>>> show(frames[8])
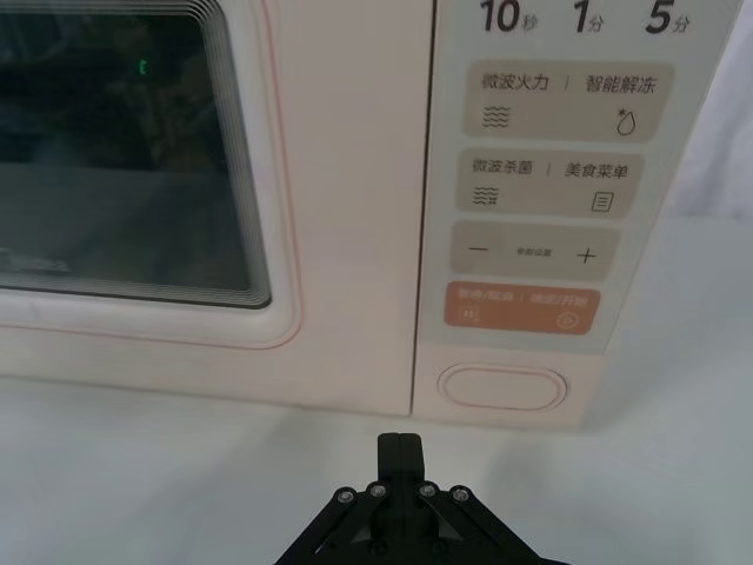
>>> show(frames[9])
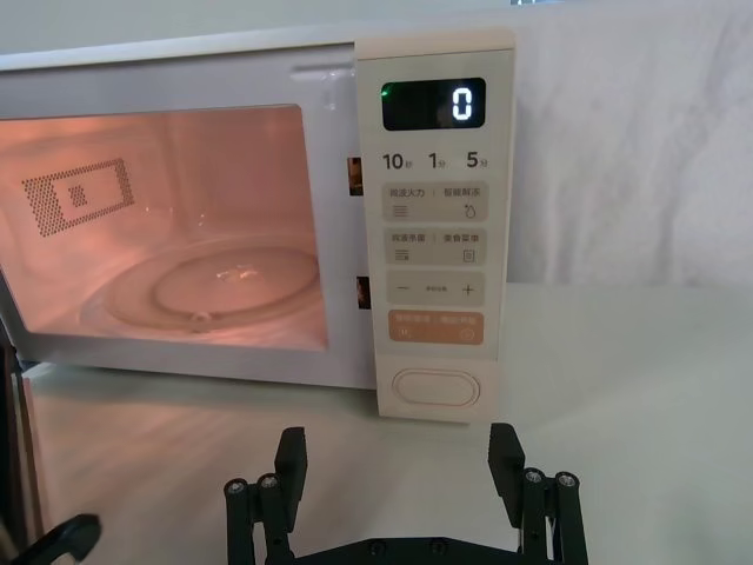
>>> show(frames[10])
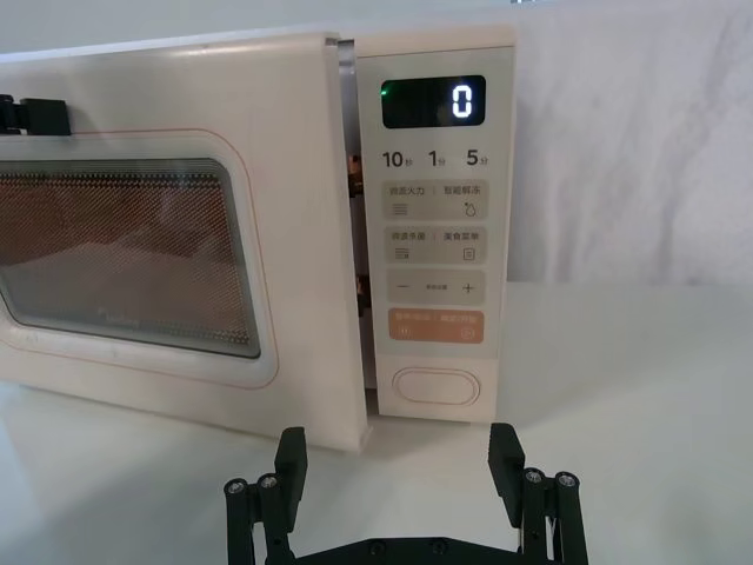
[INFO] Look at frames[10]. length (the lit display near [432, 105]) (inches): 2
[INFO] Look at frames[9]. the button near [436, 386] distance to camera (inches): 12
